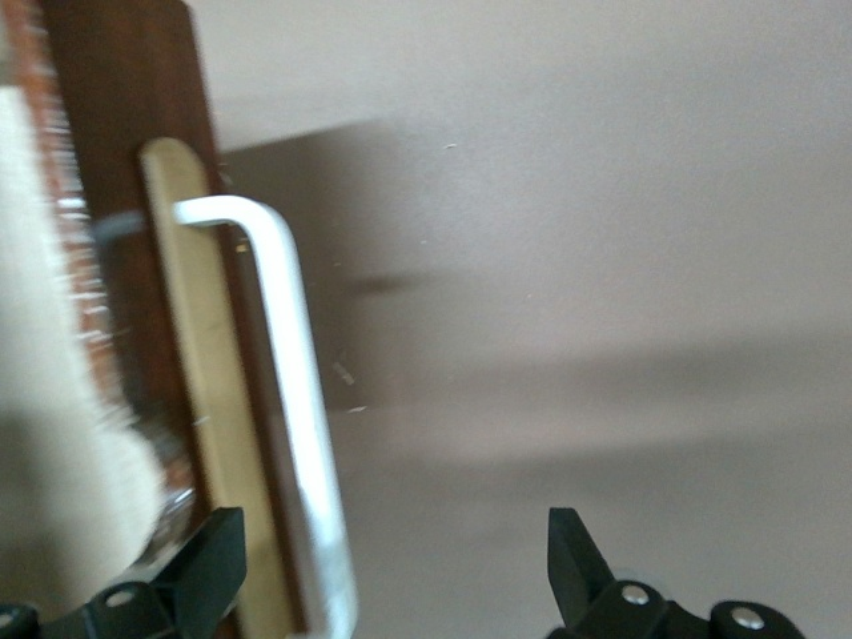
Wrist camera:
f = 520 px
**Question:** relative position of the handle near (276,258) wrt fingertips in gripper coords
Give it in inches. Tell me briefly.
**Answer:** Estimate: 1.7 inches to the left, 3.3 inches up and 0.8 inches forward.

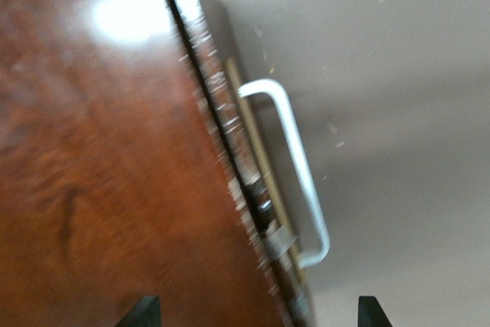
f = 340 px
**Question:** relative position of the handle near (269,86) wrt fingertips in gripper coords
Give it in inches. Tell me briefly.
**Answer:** Estimate: 0.0 inches to the right, 5.1 inches up and 5.7 inches forward.

